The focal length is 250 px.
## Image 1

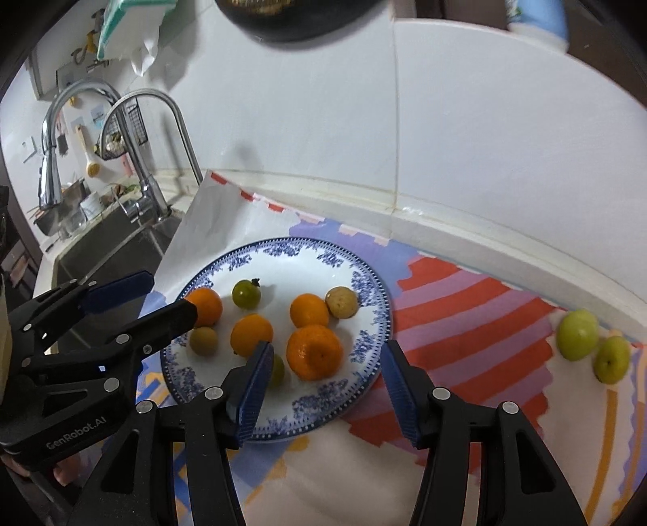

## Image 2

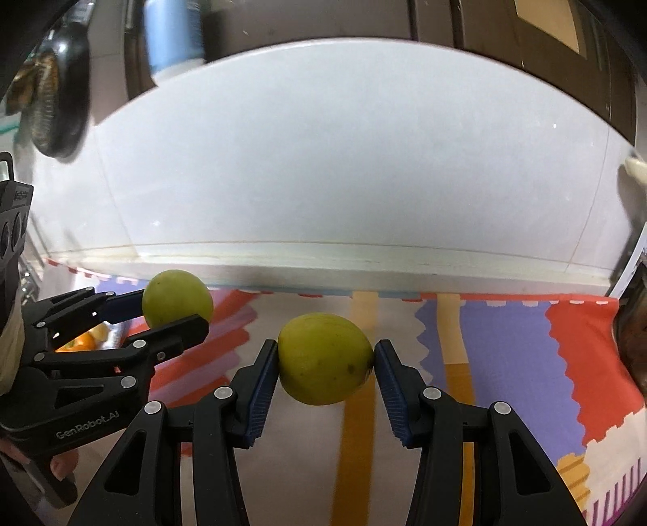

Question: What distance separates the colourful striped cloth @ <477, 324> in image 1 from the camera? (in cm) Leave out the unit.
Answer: 19.6

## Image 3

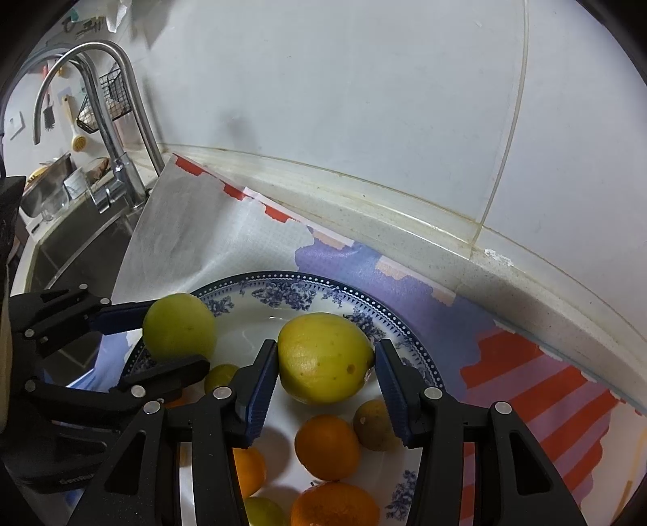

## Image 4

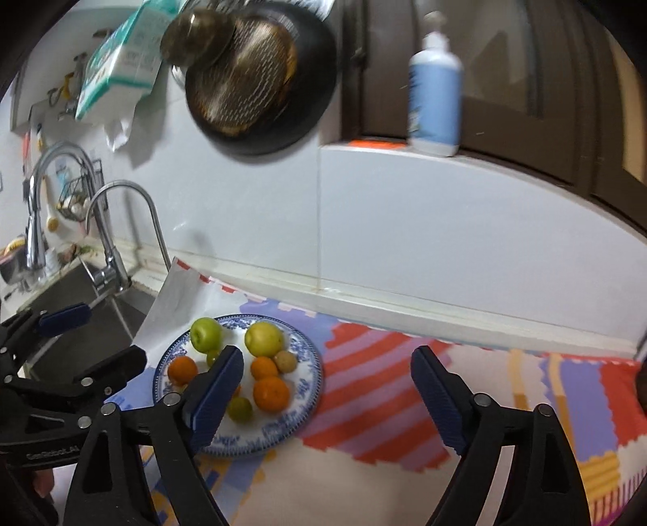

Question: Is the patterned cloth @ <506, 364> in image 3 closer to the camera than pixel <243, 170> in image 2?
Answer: Yes.

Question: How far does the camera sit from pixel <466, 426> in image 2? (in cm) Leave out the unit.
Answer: 6.0

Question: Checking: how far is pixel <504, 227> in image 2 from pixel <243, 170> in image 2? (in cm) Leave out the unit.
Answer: 25.0

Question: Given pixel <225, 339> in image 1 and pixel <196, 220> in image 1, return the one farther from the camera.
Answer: pixel <196, 220> in image 1

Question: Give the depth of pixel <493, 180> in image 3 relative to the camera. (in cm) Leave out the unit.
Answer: 11.0

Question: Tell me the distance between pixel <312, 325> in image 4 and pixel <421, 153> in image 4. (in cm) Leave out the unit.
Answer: 27.2

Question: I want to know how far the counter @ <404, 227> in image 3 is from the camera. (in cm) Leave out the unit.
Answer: 16.2

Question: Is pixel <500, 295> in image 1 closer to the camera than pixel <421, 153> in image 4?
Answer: Yes.

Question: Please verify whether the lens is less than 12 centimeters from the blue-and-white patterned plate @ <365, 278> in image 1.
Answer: No.

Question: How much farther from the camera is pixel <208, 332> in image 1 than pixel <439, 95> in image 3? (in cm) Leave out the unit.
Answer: 10.1

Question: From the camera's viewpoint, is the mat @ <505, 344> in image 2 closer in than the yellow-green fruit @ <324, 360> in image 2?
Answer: No.

